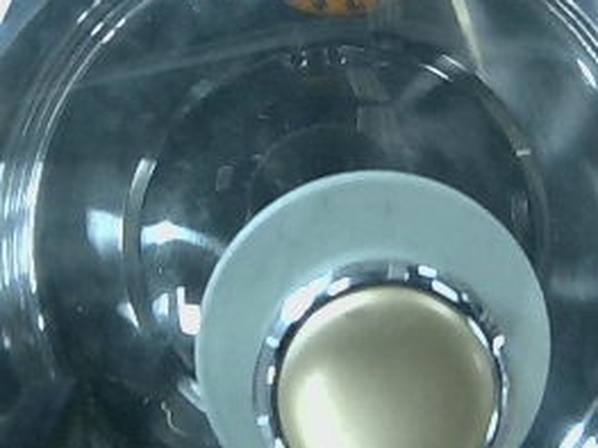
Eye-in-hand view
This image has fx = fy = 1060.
Could you check if the point at column 283, row 212 is closer to the camera than 340 millimetres?
=> Yes
Quick one: depth of the point at column 201, row 360?
=> Approx. 197 millimetres
How long would a straight line from the point at column 455, row 328 to the point at column 367, row 178 be?
=> Approx. 31 millimetres
What's the distance from my viewpoint to the point at column 453, row 253?
=> Approx. 184 millimetres
Report the depth value at the point at column 264, row 264.
=> Approx. 190 millimetres
